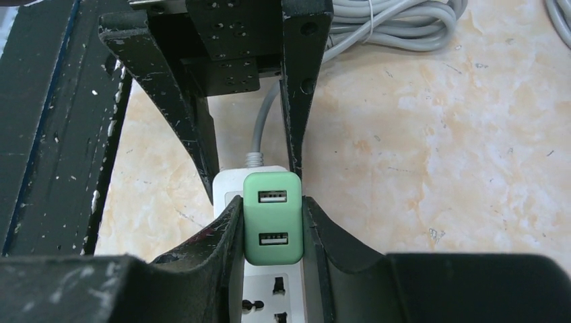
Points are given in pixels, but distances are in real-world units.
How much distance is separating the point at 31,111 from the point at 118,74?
8.0 cm

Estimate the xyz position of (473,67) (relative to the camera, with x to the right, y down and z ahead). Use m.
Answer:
(0.165, -0.085, 0.254)

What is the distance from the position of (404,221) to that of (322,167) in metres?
0.08

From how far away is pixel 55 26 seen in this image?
27.3cm

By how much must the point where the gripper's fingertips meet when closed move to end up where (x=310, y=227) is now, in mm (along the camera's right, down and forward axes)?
(13, 2, -46)

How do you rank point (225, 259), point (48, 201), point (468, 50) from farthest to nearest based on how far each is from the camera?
point (468, 50) → point (48, 201) → point (225, 259)

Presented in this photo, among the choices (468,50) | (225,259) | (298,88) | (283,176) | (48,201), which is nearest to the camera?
(225,259)

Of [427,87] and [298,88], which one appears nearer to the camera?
[298,88]

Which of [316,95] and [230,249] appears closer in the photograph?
[230,249]

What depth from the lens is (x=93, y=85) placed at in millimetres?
262

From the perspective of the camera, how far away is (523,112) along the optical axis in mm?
243

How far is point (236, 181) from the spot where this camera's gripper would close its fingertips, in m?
0.04

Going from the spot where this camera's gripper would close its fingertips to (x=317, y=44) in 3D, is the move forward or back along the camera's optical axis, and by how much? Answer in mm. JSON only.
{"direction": "back", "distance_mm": 18}

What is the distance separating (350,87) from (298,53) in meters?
0.13

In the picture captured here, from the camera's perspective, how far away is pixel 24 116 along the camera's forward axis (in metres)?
0.25

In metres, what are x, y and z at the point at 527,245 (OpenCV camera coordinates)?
(0.184, 0.062, 0.219)

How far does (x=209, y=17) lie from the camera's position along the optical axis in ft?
0.42

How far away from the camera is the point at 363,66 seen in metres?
0.26

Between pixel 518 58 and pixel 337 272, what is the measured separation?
299 millimetres

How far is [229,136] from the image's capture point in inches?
9.77

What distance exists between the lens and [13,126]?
9.87 inches

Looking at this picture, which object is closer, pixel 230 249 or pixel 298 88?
pixel 230 249

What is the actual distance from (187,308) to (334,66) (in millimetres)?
244

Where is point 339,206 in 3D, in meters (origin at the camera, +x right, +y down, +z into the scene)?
(0.042, 0.034, 0.231)

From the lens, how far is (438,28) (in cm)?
25.0

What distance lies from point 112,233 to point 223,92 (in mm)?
146

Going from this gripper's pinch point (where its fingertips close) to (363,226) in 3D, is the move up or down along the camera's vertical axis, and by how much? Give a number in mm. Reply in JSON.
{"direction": "down", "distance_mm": 29}
